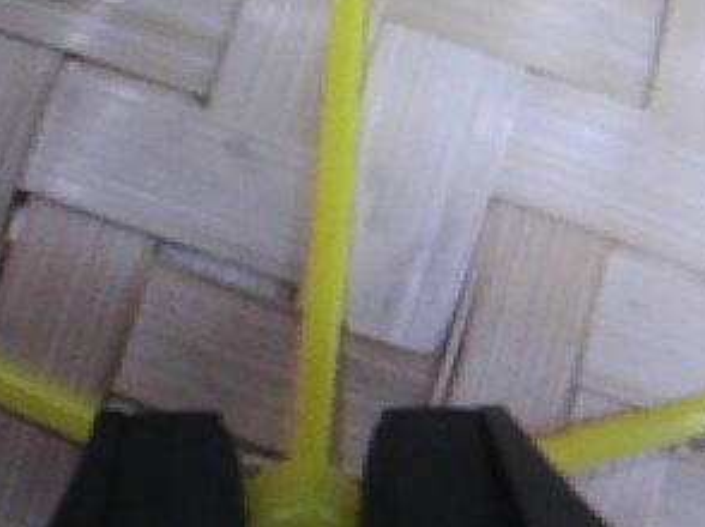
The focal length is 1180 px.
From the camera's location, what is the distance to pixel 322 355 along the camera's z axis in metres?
0.133

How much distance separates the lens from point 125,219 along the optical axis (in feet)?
0.437

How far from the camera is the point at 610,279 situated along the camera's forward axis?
13.9 centimetres

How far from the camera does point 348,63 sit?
0.453 ft

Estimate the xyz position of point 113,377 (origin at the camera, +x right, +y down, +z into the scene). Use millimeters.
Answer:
(-27, 13, 132)

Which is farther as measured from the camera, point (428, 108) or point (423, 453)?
point (428, 108)

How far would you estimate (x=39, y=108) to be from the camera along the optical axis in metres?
0.135

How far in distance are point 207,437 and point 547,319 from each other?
0.047 metres

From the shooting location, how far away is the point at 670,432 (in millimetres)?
137

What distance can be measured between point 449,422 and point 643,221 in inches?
1.63

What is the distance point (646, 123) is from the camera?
0.465 feet

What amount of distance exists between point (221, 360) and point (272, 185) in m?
0.021

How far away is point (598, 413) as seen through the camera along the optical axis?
137mm

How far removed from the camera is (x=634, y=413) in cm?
13.8

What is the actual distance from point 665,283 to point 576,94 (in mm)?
24

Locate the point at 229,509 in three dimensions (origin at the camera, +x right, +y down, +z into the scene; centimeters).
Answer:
(-1.0, 2.1, 10.1)

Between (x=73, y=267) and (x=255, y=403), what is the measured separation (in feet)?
0.085

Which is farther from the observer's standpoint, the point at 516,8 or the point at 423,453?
the point at 516,8

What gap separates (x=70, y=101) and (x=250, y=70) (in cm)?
2.1

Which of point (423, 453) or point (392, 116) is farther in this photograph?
point (392, 116)

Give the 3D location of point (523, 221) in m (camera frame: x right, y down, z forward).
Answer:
(0.020, -0.005, 0.138)
